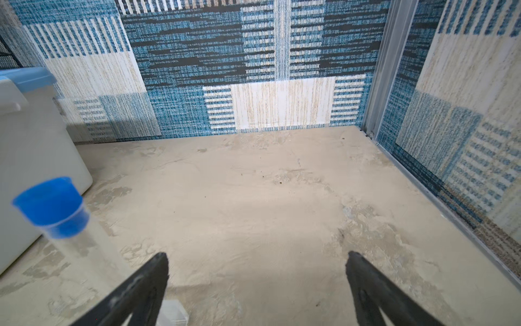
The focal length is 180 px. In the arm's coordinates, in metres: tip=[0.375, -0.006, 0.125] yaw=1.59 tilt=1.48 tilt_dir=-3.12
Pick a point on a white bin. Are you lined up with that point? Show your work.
White bin: pixel (40, 156)
Spot straight below the gripper: below the image
Error right in the image ~ -0.283 m
Error up in the image ~ 0.154 m
Image right, in the arm's axes = (cos(yaw), sin(yaw)) = (cos(1.59), sin(1.59)) = (-0.019, 1.000)
Image up, in the arm's axes = (-sin(yaw), cos(yaw)) = (-1.000, -0.019)
Move = error right * image right + error up * image up = -0.283 * (-0.019, 1.000) + 0.154 * (-1.000, -0.019) = (-0.149, -0.286) m
New position = tip + move = (0.375, -0.006) + (-0.149, -0.286) = (0.226, -0.292) m
Distance to move = sqrt((-0.149)**2 + (-0.286)**2) = 0.322 m
Lined up (within 0.02 m)? 0.322 >= 0.02, so no
